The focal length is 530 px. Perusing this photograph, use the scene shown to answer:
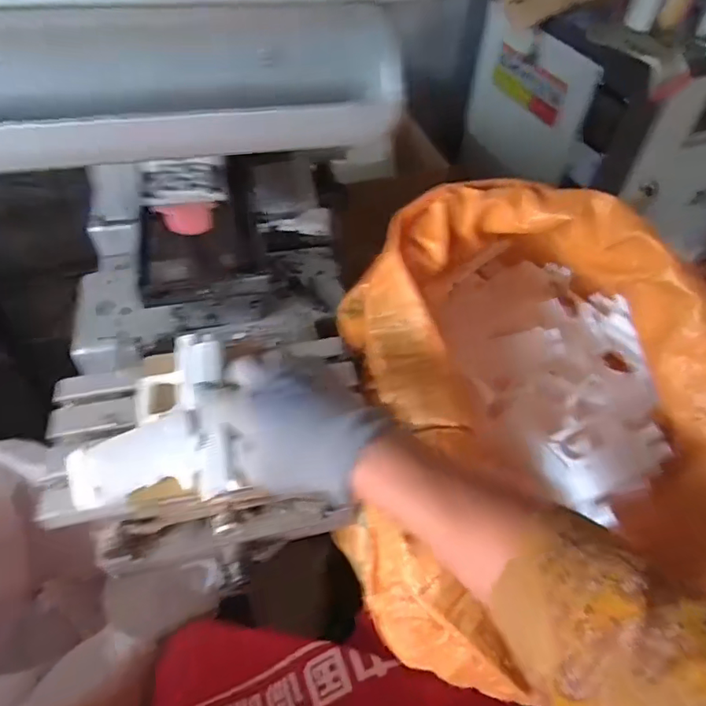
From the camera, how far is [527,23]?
109.1cm

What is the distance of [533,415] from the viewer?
524mm

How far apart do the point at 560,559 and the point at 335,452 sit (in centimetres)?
13.2

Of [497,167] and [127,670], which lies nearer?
[127,670]

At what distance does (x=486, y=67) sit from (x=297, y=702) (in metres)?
1.370

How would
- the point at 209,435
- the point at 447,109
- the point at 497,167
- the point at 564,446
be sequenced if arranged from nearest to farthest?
the point at 209,435, the point at 564,446, the point at 497,167, the point at 447,109

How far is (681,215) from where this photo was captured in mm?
1505

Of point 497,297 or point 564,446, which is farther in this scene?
point 497,297

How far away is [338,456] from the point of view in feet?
1.003

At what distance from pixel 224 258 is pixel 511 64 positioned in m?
1.027

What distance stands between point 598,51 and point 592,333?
74.6 cm

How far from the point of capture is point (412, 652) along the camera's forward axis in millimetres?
386

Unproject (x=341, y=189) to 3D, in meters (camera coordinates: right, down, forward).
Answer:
(-0.018, -0.251, 0.797)

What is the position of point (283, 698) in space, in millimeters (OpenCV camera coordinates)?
(-67, 339, 545)

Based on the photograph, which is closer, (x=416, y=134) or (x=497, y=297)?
(x=497, y=297)

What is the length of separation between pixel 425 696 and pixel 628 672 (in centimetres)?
30.9

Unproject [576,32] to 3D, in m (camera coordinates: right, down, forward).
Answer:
(0.453, -0.649, 1.021)

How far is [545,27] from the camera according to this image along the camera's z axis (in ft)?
3.558

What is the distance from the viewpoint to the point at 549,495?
472 millimetres

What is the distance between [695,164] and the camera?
1390 millimetres

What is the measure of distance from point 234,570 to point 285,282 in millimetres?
345

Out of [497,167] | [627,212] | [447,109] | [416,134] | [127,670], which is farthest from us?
[447,109]

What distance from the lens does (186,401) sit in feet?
1.317
